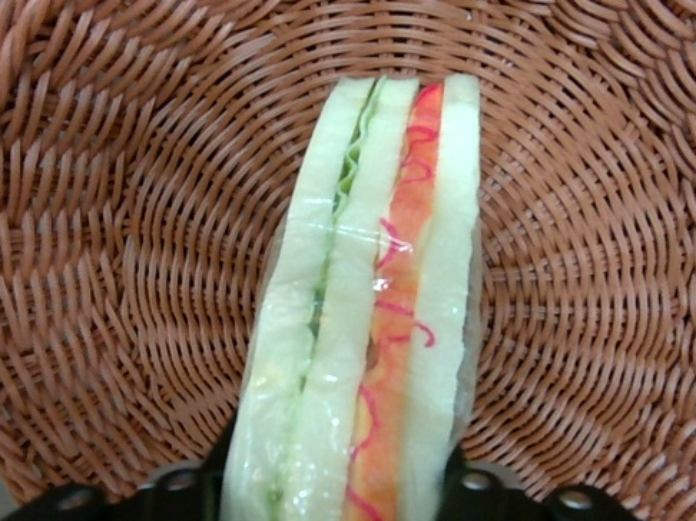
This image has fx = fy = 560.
Who's farther from the camera here, the sandwich at (370, 334) or the spot at pixel (533, 438)?
the spot at pixel (533, 438)
Estimate depth: the spot at pixel (282, 108). (Unit: mm)
201 mm
How far apart are the spot at pixel (564, 75) and the sandwich at (370, 334) in real space, point to point? (Unit: mm)
122 mm
How much distance separates the camera from the spot at pixel (315, 395)? (Unit: mm)
118 mm
Tell me how far into the scene the spot at pixel (96, 246) sits, measured from the camera. (Unit: mm)
221 mm
How far into the scene is the spot at pixel (564, 75), counting from the camera? (Unit: mm)
185 mm
Need depth of the spot at pixel (606, 209) from the camera. (Unit: mm)
190 mm
Does the spot at pixel (131, 9) fall at a range of less than 100 mm from the camera? Return a boolean.
false
